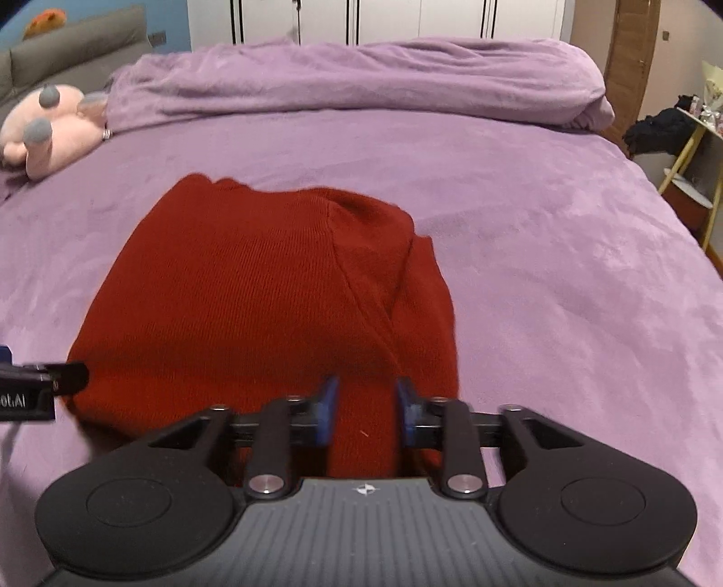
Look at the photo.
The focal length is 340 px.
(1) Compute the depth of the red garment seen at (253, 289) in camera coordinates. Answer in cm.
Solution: 17.6cm
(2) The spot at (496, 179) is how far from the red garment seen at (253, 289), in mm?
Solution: 352mm
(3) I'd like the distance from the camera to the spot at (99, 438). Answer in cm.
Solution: 13.4cm
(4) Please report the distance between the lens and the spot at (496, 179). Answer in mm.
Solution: 392mm
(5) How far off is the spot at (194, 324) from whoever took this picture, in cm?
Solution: 15.7cm
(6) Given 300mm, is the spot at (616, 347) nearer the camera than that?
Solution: yes
